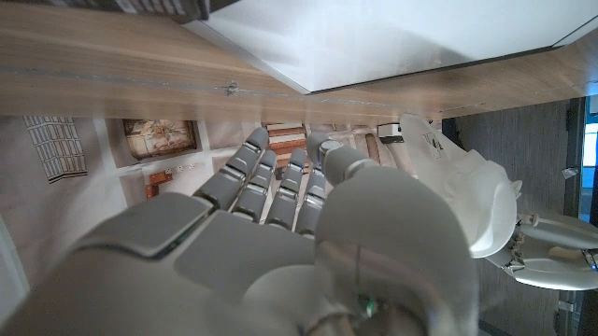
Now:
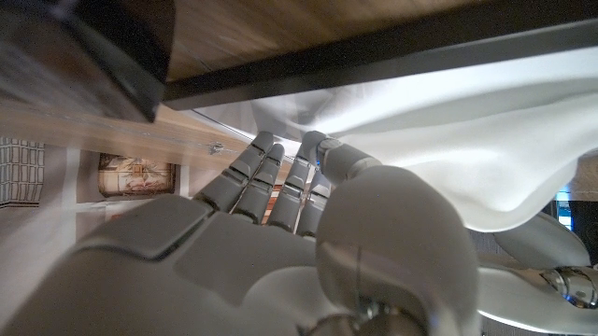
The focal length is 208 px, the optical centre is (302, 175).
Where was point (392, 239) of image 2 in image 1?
on the gripper
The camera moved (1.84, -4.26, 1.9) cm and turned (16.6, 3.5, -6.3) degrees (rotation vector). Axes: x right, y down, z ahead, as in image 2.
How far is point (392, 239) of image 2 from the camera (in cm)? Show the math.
Same point in image 1: it moves with the camera, so can't triangulate
Estimated depth ≈ 4.7 cm
